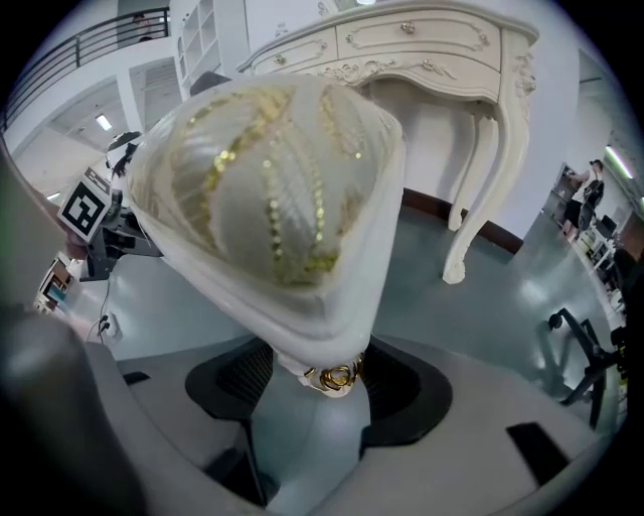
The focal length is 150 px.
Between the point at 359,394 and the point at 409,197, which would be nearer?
the point at 359,394

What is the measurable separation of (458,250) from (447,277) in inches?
4.10

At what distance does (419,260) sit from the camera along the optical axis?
532 mm

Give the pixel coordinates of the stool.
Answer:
[272, 192]

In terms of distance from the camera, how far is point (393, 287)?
470 mm

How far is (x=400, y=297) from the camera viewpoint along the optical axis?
0.45 m

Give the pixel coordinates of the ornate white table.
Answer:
(433, 50)

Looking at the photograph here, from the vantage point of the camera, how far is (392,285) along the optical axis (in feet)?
1.56

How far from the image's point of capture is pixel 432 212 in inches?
28.24

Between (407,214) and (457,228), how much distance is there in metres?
0.28

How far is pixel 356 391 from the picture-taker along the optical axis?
0.918 feet

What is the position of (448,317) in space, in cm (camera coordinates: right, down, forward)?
(39.2, 17.4, 37.6)

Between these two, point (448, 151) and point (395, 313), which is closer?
point (395, 313)

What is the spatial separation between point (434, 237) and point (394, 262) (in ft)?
0.93

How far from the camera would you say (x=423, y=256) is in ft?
1.78

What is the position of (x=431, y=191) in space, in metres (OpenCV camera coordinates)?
(0.581, -0.362, 0.667)

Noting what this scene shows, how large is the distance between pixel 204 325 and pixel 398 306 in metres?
0.59

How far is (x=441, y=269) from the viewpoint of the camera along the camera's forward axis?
1.616 ft

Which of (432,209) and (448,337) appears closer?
(448,337)
